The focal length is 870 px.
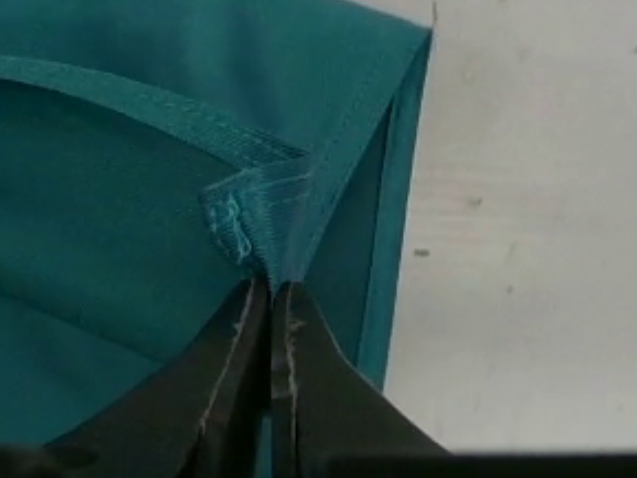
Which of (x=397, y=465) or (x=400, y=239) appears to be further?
(x=400, y=239)

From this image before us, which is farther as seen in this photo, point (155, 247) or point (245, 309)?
point (155, 247)

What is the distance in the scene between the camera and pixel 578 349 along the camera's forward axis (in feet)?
0.84

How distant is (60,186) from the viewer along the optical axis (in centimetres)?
23.7

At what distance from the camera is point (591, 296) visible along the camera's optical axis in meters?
0.26

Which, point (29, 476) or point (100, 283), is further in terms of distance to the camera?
point (100, 283)

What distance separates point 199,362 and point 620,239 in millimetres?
186

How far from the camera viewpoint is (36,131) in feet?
0.78

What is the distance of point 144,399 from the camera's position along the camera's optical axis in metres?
0.09

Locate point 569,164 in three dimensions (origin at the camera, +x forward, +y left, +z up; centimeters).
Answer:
(25.8, -7.5, 2.3)

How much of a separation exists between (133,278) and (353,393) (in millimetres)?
149

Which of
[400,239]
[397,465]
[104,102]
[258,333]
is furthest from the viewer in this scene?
[400,239]

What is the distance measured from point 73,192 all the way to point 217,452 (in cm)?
17.1

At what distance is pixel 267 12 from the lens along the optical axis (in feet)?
0.81

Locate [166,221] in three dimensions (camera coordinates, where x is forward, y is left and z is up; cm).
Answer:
(23.0, 4.1, 0.5)

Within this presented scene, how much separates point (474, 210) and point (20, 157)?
0.13 m

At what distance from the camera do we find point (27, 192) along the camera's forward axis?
0.784 feet

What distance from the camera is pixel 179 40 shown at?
0.24 m

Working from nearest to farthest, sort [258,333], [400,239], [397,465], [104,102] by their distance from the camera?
[397,465]
[258,333]
[104,102]
[400,239]

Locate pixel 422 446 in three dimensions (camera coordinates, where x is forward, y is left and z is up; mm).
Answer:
(78, -9, -19)

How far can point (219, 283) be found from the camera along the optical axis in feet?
0.73

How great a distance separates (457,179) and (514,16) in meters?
0.05
